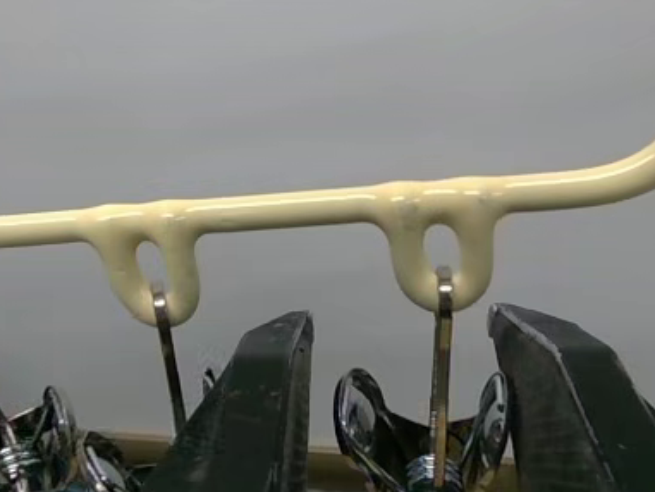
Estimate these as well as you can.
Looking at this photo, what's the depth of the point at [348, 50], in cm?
The camera is 61.5cm from the point at [348, 50].
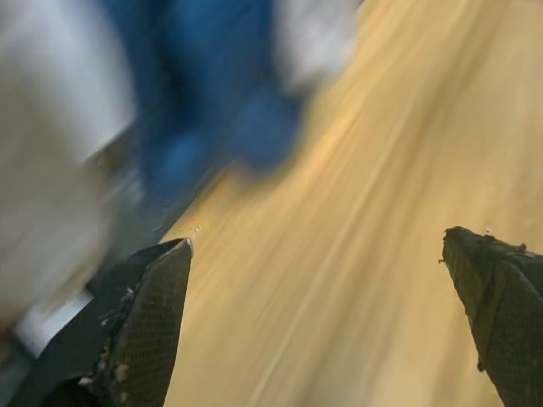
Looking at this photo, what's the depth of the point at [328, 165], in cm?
The camera is 28.0cm from the point at [328, 165].
